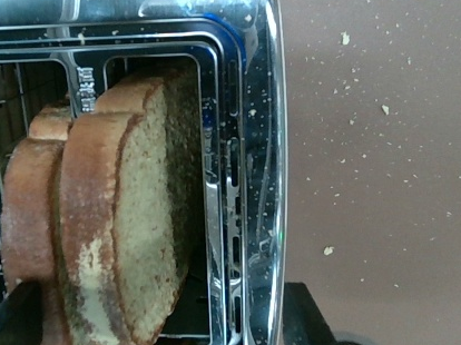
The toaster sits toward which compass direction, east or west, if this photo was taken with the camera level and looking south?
east
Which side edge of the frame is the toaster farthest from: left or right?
right
